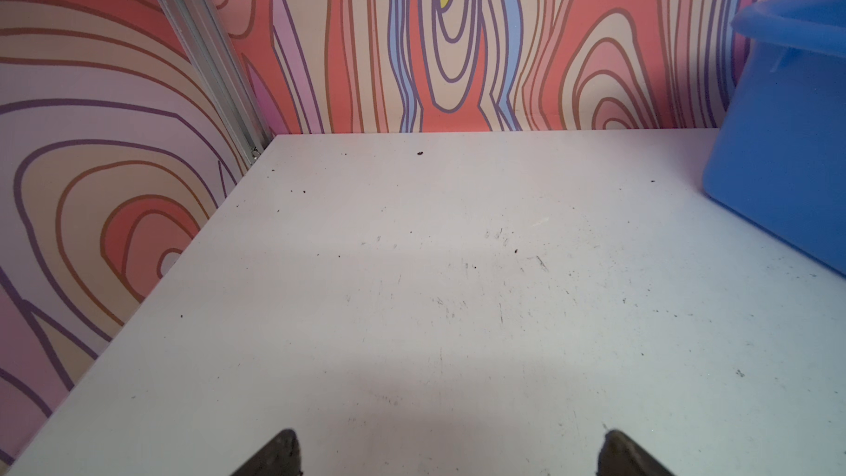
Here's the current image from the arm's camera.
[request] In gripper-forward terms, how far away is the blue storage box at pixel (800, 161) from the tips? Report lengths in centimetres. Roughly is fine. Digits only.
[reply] 16
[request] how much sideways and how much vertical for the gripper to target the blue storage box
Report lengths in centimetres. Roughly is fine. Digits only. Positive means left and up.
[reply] (-24, 5)
